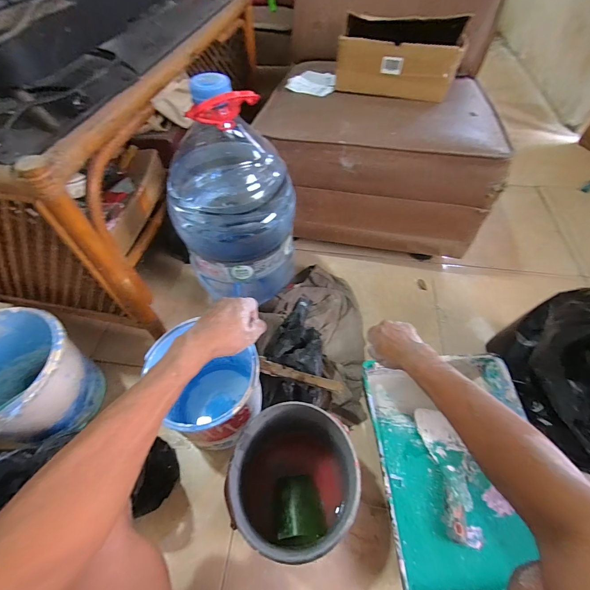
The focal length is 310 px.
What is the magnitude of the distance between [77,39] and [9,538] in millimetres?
584

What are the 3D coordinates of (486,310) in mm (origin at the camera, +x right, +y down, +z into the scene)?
(454, 37, 730)

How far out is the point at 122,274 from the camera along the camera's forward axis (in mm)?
485

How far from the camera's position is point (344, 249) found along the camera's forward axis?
0.856m

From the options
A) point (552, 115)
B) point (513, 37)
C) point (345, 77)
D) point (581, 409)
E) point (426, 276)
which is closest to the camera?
point (581, 409)

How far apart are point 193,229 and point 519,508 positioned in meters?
0.570

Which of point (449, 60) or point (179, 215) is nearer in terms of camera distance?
point (179, 215)

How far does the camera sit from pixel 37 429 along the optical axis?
500mm

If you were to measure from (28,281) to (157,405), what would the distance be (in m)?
0.456

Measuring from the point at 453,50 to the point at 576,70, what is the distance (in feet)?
3.155

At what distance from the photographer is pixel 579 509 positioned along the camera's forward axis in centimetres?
22.3

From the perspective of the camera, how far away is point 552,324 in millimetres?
525

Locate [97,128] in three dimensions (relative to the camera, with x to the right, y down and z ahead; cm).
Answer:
(-25.8, -21.8, 39.8)

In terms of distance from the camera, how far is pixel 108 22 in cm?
48.4

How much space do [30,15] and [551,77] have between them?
1.757 m

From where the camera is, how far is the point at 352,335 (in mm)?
740

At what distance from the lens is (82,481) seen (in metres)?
0.230

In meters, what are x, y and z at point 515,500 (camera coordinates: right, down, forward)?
(0.192, 0.179, 0.271)

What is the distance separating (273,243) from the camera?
2.004 feet

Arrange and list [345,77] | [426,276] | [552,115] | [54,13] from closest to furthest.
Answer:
[54,13] → [345,77] → [426,276] → [552,115]

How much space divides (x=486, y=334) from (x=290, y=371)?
1.529 ft

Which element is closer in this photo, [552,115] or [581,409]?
[581,409]
